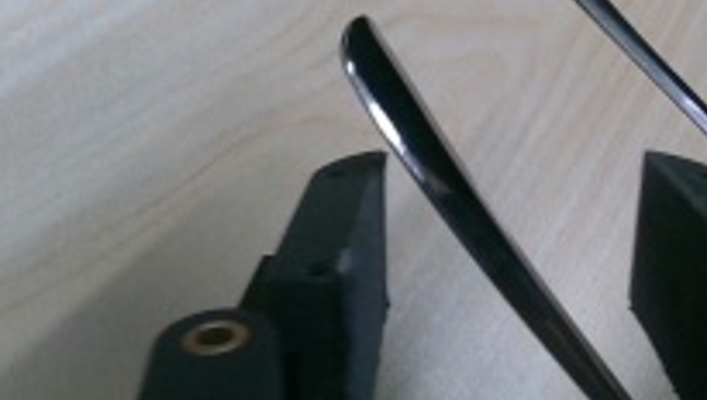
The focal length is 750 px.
Input: What's the 3D distance point (522, 12) to point (232, 236)? In inches, please. Return JSON.
Output: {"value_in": 3.7}
Input: Tell me how far into the scene point (232, 236) sits, measured from the camera. In inches, please. Return JSON.
Output: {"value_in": 5.4}
Input: Give me the depth of point (319, 284). In inches, please. Return JSON.
Output: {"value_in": 2.8}
Input: Would point (601, 208) be more than 3.2 inches from the camera in this shot? Return JSON.
Output: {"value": true}
Input: At what distance from the camera does point (322, 129) appear? In inches, please. Return JSON.
Output: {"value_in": 5.9}
Input: How far away does point (653, 132) sit from the point where this was shot? In inches, please. Return JSON.
Output: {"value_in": 7.1}
